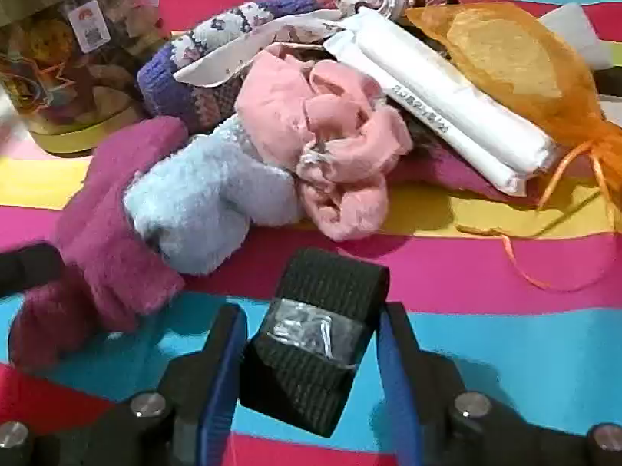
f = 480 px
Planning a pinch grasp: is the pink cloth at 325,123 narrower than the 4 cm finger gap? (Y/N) N.
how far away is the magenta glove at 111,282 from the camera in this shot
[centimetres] 18.2 cm.
